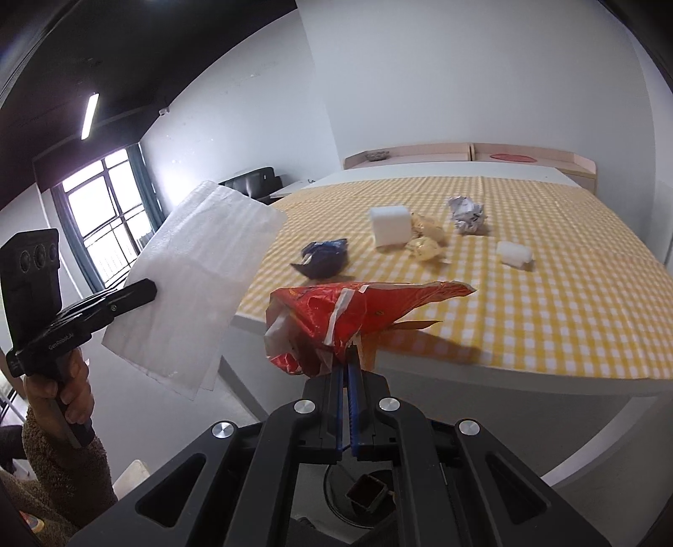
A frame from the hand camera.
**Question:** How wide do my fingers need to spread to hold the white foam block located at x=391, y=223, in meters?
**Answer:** 0.06 m

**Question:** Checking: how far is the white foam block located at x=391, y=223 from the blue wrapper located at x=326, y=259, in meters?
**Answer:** 0.12 m

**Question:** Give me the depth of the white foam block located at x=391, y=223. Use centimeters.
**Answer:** 38 cm

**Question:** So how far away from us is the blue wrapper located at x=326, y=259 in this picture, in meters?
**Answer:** 0.35 m

